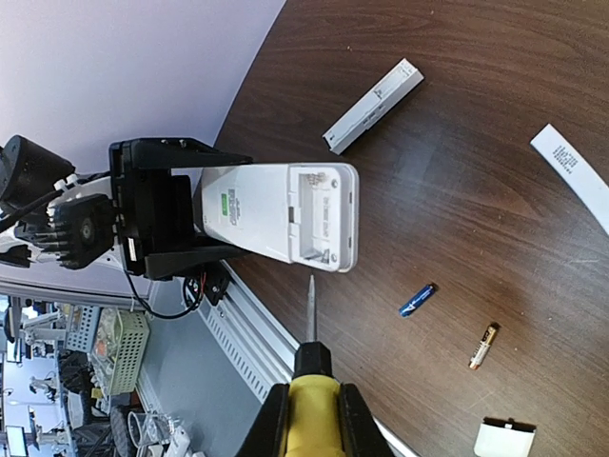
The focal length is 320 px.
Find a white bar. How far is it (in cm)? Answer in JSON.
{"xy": [373, 105], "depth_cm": 37.2}
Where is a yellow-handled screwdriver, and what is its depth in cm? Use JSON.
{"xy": [311, 419], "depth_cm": 7.0}
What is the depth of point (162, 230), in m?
0.232
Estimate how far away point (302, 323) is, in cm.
41.7
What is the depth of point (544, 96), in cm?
25.0
